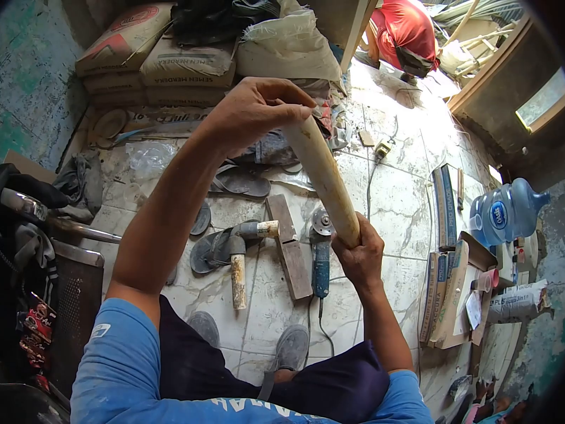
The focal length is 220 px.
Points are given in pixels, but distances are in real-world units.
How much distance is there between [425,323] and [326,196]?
34.53 inches

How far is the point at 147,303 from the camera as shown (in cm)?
22.6

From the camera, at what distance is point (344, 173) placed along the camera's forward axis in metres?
0.843

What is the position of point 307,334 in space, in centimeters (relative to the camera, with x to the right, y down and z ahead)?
(8.7, 39.5, 62.1)

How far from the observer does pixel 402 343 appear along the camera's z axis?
314 millimetres

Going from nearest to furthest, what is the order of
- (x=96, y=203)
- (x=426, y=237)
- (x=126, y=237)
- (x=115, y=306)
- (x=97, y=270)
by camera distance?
1. (x=115, y=306)
2. (x=126, y=237)
3. (x=97, y=270)
4. (x=96, y=203)
5. (x=426, y=237)

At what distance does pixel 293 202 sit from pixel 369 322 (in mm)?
499

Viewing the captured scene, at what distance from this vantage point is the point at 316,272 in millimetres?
662

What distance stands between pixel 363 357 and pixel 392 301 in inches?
21.45

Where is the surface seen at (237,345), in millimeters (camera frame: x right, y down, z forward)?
(-142, 441, 611)

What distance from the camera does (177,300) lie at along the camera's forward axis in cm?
61.7

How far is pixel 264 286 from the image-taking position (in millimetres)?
678

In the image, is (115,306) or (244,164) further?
(244,164)

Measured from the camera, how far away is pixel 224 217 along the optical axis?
719mm

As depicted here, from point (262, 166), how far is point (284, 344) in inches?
23.41

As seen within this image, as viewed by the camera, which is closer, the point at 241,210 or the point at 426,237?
the point at 241,210

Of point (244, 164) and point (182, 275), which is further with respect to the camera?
point (244, 164)

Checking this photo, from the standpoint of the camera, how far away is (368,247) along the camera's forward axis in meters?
0.329

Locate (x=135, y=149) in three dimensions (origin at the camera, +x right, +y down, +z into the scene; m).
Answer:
(-0.609, -0.267, 0.730)

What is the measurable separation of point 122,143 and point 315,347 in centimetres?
113.6

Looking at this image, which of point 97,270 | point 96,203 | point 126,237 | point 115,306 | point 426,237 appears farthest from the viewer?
point 426,237

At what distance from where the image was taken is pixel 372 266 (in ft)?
1.110

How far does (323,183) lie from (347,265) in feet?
0.515
